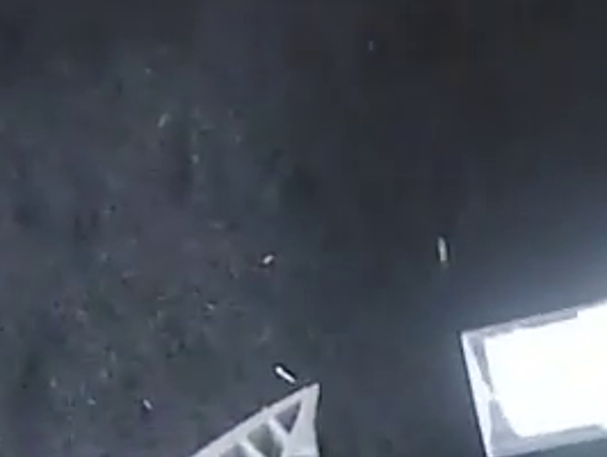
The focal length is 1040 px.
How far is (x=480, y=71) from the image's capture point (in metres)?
0.15

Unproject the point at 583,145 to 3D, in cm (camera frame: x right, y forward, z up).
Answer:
(4.0, 14.7, 1.2)

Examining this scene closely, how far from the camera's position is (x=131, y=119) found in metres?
0.15

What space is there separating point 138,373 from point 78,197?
2.7cm

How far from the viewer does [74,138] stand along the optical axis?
15.2 centimetres

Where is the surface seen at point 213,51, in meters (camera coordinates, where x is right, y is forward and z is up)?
(-0.012, 0.149, 0.025)

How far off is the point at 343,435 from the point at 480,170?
4.5 cm

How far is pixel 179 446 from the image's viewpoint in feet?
0.52

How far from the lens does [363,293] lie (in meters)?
0.15

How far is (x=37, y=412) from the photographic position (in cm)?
15.8

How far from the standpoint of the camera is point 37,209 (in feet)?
0.51

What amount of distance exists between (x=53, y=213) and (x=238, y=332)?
0.101 ft

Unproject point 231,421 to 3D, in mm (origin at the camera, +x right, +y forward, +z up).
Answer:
(-11, 157, -29)

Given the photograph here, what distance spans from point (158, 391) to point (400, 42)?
0.204 ft

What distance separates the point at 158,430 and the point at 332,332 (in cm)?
3.0

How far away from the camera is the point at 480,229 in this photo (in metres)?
0.15

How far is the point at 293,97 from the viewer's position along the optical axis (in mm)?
149

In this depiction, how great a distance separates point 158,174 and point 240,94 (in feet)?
0.05
